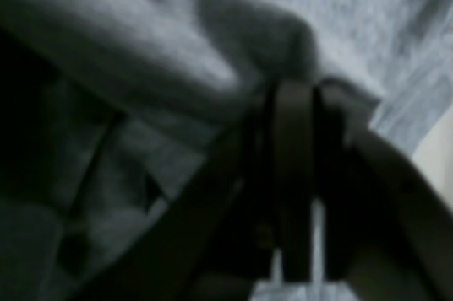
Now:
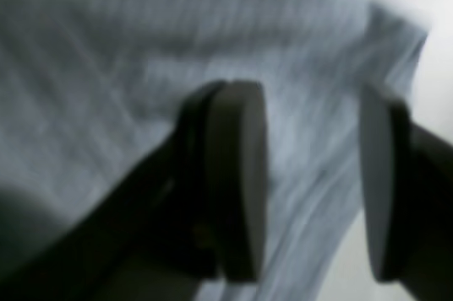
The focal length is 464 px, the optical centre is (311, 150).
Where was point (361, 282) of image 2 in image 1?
hidden
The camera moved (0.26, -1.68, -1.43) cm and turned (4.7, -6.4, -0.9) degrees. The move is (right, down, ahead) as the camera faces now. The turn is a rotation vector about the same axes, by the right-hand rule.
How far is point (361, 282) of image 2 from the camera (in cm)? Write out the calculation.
In image 1: hidden, so can't triangulate
Depth by eye ≈ 23.8 cm
